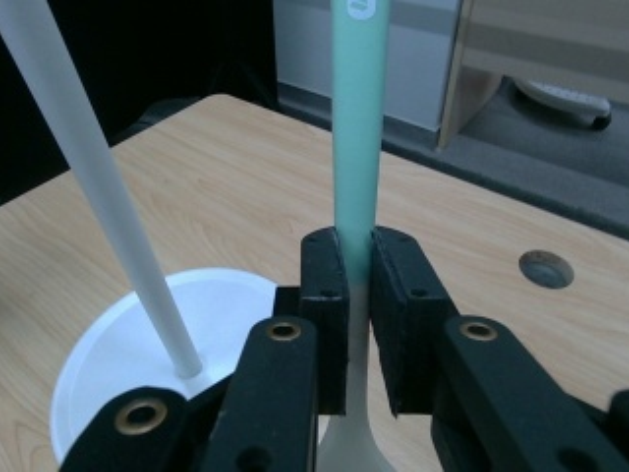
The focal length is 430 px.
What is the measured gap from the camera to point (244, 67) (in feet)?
4.904

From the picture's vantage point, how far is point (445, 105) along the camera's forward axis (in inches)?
55.79

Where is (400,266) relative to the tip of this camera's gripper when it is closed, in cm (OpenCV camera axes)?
(0.8, -0.2, -2.7)

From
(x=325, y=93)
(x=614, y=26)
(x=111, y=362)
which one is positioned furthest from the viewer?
(x=325, y=93)

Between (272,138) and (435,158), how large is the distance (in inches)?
39.30

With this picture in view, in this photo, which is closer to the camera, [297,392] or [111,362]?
[297,392]

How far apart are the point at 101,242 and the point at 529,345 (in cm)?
42.3

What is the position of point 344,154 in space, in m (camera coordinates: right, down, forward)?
(0.006, -0.017, 0.090)

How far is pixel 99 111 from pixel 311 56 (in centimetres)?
80.2

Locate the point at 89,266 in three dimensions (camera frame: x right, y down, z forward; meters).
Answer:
(-0.226, 0.031, 0.427)

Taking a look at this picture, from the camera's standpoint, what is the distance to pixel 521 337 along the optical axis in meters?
0.348

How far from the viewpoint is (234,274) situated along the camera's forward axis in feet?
1.307

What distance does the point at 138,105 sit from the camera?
162.6 cm

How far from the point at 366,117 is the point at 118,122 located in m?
1.732

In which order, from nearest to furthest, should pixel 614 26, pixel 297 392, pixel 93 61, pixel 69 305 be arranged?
pixel 297 392 → pixel 69 305 → pixel 614 26 → pixel 93 61

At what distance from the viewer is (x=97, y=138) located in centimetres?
18.5

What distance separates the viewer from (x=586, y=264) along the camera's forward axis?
401 mm

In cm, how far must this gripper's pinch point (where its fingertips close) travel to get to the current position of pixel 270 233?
34.3

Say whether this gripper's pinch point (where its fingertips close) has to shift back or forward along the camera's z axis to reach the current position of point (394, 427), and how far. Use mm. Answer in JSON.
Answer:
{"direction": "forward", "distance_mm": 189}

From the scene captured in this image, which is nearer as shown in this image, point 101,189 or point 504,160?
point 101,189

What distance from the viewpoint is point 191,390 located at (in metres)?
0.317

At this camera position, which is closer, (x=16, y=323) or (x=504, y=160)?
(x=16, y=323)

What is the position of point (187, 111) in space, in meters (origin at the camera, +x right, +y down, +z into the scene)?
(-0.193, -0.190, 0.649)

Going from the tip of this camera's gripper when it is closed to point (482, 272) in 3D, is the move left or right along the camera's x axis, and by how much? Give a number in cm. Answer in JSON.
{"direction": "right", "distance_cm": 14.9}

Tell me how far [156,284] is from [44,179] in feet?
4.903

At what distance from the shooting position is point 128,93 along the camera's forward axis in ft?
5.166

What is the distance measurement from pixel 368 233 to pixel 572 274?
37.4cm
